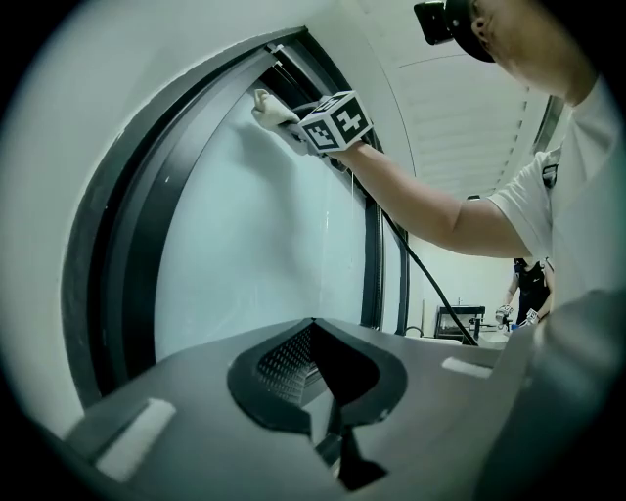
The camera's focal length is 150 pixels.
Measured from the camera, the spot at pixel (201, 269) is 20.7 centimetres away.
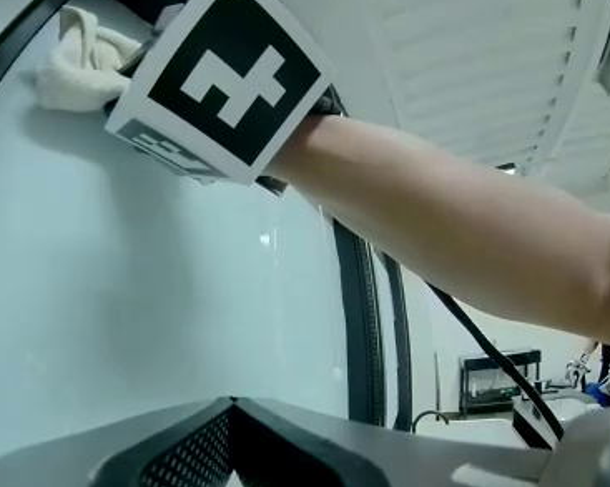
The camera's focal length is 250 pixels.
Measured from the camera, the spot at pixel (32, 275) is 10.3 centimetres away.
